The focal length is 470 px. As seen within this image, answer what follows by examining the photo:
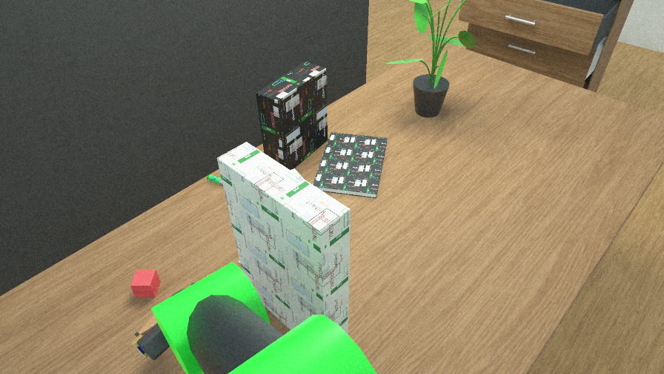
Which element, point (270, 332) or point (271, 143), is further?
point (271, 143)

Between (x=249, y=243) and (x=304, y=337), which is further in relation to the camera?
(x=249, y=243)

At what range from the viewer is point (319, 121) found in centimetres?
112.9

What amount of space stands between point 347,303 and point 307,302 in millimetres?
62

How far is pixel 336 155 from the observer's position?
1.13 m

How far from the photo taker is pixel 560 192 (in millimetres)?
1041

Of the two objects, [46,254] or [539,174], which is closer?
[539,174]

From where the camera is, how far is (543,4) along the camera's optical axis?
1750mm

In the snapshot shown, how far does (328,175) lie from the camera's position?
3.530ft

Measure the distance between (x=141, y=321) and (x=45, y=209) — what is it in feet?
1.92

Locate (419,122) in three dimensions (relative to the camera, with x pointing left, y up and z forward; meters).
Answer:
(-0.236, 0.174, 1.256)

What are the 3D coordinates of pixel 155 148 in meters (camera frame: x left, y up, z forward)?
(0.514, 0.113, 1.360)

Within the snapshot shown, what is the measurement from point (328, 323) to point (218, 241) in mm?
707

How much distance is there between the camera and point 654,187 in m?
2.15

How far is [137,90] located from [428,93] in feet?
2.51

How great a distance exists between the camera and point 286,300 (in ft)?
2.42

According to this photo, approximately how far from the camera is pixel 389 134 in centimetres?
121.5

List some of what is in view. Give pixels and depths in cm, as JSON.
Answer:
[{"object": "block", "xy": [145, 283], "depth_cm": 82.7}, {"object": "book", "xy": [351, 165], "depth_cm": 110.3}, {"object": "box", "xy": [287, 237], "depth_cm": 61.7}]
